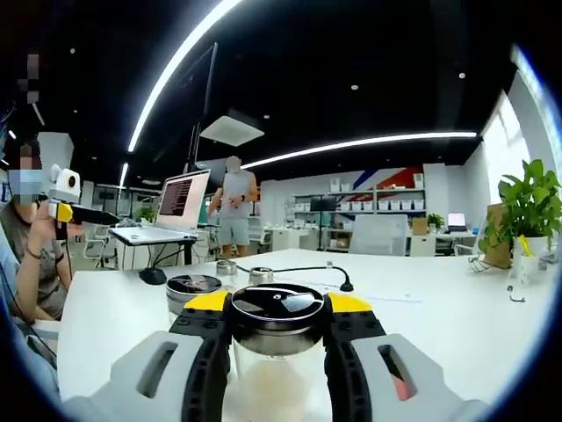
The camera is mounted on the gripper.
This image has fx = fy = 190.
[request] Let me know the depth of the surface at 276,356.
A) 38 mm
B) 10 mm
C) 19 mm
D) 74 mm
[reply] D
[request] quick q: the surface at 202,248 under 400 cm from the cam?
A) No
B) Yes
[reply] B
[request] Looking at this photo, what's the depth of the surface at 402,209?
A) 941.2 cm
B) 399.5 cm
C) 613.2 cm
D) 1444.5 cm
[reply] B
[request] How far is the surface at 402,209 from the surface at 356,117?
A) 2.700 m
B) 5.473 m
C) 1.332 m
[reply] A
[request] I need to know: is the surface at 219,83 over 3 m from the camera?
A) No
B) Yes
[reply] A
